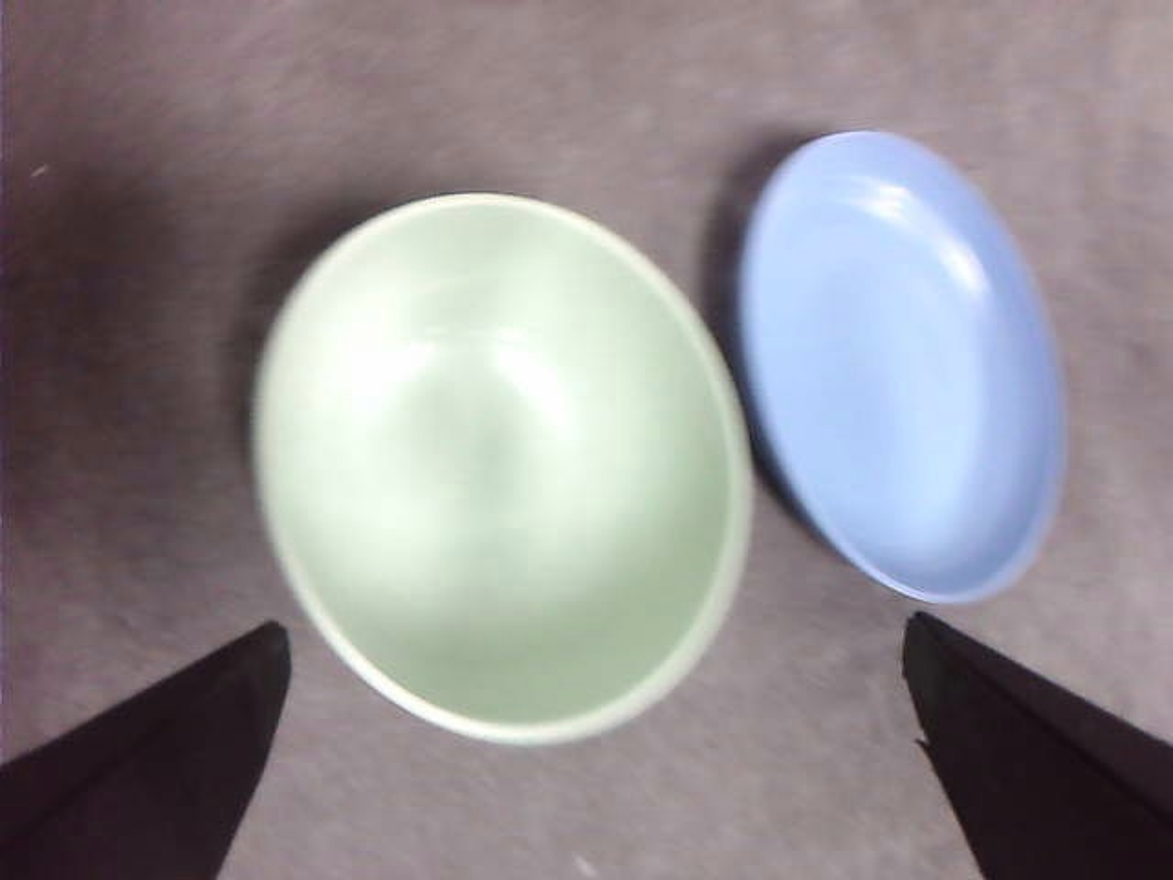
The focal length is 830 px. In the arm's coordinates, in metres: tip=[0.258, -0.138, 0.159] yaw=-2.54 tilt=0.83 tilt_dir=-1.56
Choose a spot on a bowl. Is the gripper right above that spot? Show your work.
Bowl: at (503, 450)
Where the gripper would land: (352, 670)
Offset right in the picture ≈ 0.038 m
Offset up in the picture ≈ 0.068 m
Picture right, in the arm's axes = (cos(yaw), sin(yaw)) = (cos(-2.54), sin(-2.54)) = (-0.824, -0.566)
Picture up, in the arm's axes = (-sin(yaw), cos(yaw)) = (0.566, -0.824)
Move = offset right × picture right + offset up × picture up = 0.038 × (-0.824, -0.566) + 0.068 × (0.566, -0.824) = (0.007, -0.078) m
Target = tip + move = (0.258, -0.138) + (0.007, -0.078) = (0.265, -0.216) m
Length of the move = √(0.007² + (-0.078)²) = 0.078 m
Lined up (within 0.02 m)? 0.078 ≥ 0.02, so no
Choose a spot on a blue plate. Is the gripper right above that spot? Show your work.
Blue plate: at (902, 365)
Where the gripper would land: (352, 670)
Offset right in the picture ≈ 0.232 m
Offset up in the picture ≈ 0.136 m
Picture right, in the arm's axes = (cos(yaw), sin(yaw)) = (cos(-2.54), sin(-2.54)) = (-0.824, -0.566)
Picture up, in the arm's axes = (-sin(yaw), cos(yaw)) = (0.566, -0.824)
Move = offset right × picture right + offset up × picture up = 0.232 × (-0.824, -0.566) + 0.136 × (0.566, -0.824) = (-0.114, -0.243) m
Target = tip + move = (0.258, -0.138) + (-0.114, -0.243) = (0.144, -0.381) m
Length of the move = √((-0.114)² + (-0.243)²) = 0.268 m
Lined up (within 0.02 m)? 0.268 ≥ 0.02, so no
